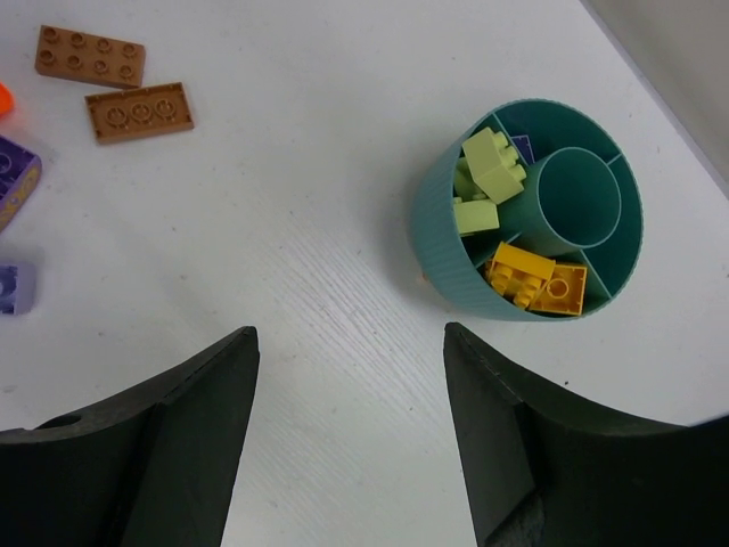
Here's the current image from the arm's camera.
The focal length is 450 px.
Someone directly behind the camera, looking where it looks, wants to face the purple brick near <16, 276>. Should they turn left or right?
Left
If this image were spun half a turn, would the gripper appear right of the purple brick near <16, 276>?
No
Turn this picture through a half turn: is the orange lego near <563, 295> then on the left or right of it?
Left
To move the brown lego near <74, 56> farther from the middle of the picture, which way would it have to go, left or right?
Left
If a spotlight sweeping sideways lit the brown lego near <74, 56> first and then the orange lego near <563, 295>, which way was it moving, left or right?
Right
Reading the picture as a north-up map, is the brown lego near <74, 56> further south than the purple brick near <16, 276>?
No
